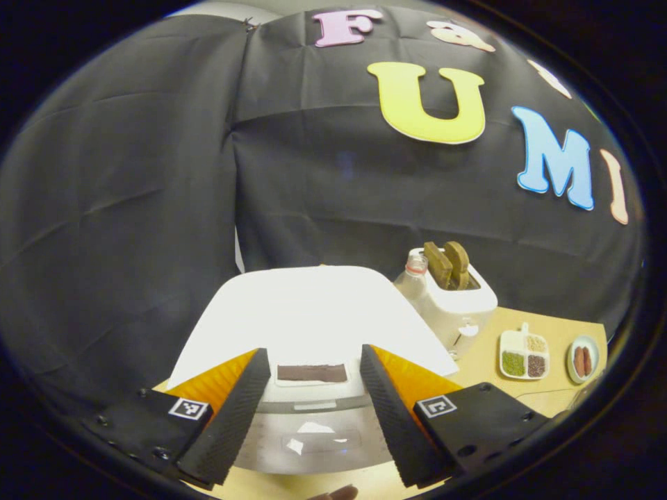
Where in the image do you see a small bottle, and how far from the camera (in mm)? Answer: (413, 274), 353 mm
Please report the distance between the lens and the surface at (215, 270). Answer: 757 mm.
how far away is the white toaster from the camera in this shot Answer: 307 mm.
